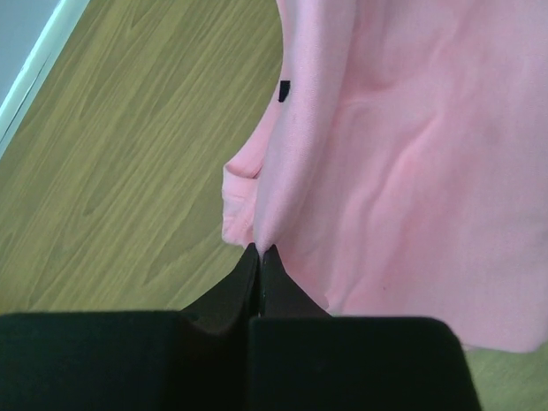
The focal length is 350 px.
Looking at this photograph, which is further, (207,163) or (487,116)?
(207,163)

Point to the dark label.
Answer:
[284, 90]

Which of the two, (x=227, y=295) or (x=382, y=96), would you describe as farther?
(x=382, y=96)

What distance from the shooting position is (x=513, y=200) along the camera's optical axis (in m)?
0.178

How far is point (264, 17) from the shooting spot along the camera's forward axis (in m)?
0.257

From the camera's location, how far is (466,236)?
0.185 m

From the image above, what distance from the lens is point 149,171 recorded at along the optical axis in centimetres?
29.3

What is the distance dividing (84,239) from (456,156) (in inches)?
12.28

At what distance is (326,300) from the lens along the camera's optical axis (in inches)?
8.00

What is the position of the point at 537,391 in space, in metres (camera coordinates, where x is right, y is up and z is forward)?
(0.142, -0.100, 0.182)

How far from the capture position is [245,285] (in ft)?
0.319

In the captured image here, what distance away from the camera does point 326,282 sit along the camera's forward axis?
0.202 metres

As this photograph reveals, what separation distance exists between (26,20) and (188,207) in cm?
27.0

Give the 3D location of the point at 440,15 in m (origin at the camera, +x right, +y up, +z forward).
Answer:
(0.092, 0.105, 0.189)

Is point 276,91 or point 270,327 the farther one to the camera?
point 276,91

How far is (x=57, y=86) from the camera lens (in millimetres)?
345

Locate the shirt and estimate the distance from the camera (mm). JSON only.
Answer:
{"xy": [416, 169], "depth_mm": 192}

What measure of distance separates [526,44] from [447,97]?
44 millimetres

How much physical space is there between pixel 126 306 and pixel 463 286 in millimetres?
259
